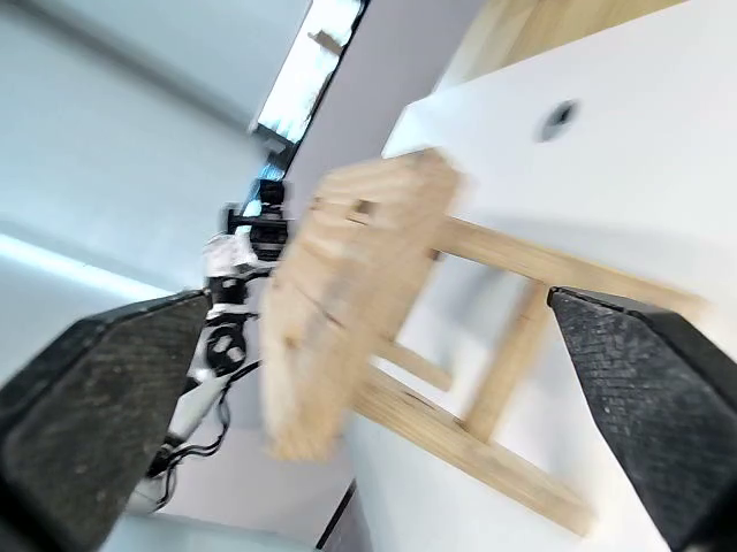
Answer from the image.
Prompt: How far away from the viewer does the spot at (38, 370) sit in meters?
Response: Roughly 0.050 meters from the viewpoint.

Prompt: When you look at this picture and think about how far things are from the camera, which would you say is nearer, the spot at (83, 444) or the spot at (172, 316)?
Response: The spot at (83, 444) is closest.

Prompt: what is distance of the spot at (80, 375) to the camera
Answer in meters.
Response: Somewhere near 0.052 meters.

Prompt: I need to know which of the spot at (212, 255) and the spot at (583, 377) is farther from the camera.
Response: the spot at (212, 255)

